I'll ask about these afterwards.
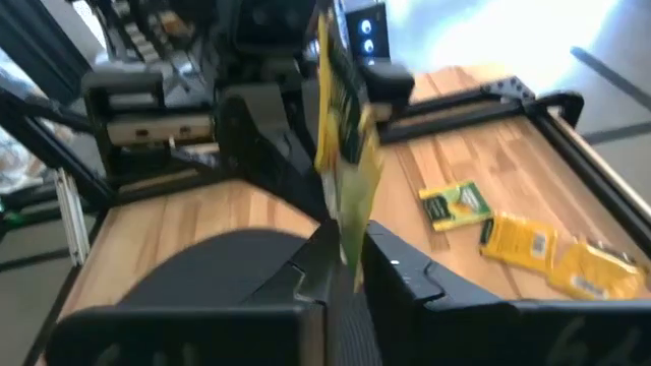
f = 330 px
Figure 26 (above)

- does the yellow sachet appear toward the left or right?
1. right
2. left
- 1.
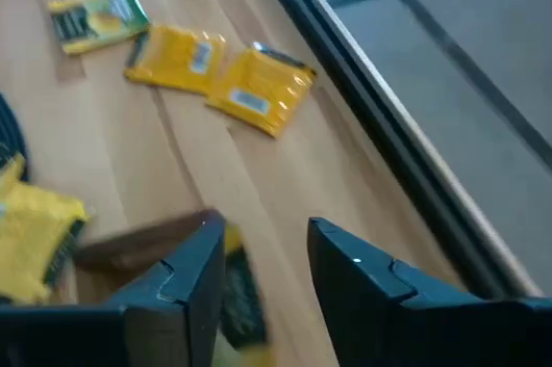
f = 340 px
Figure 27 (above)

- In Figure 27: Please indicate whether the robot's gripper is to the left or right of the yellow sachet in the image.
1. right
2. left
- 1.
